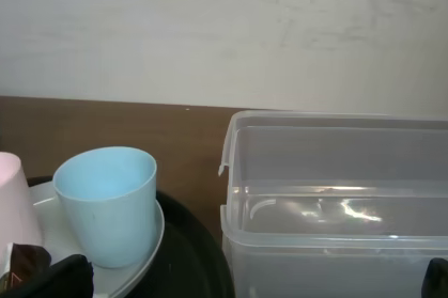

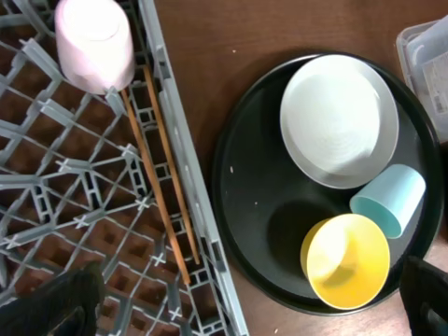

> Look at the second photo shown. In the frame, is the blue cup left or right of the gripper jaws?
Right.
